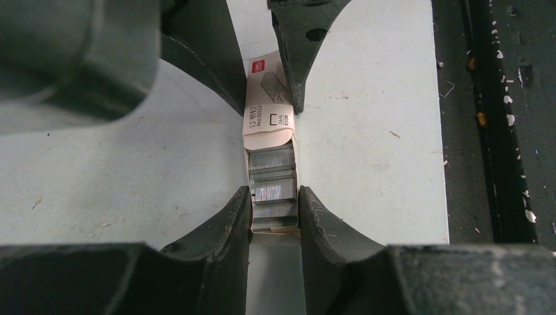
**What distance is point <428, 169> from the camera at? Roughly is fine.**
6 inches

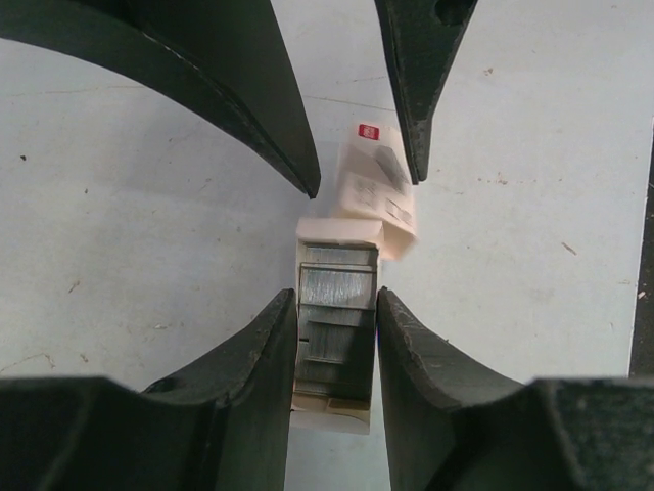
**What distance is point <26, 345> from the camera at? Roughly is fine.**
8 inches

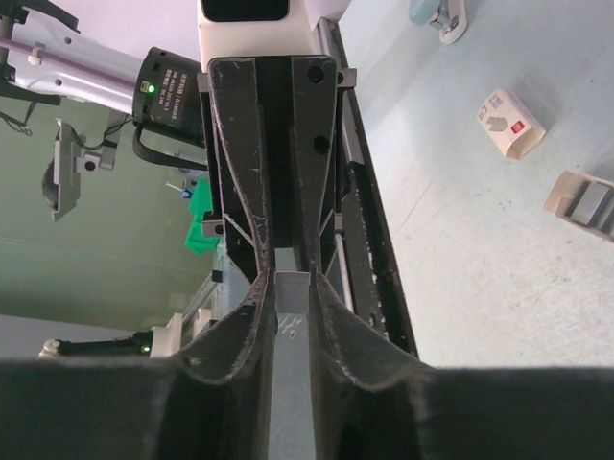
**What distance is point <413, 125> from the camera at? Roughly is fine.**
18 inches

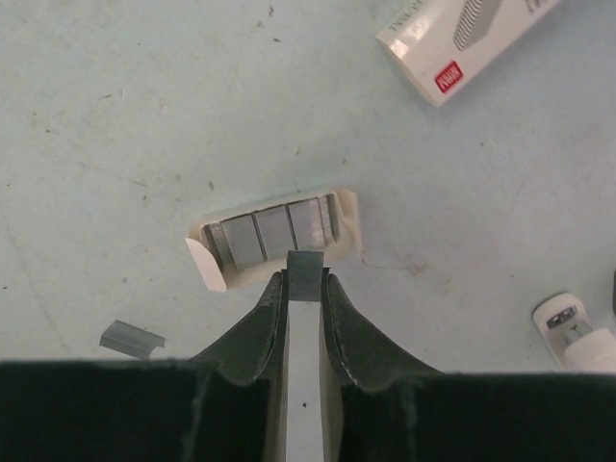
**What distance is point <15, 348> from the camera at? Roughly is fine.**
7 inches

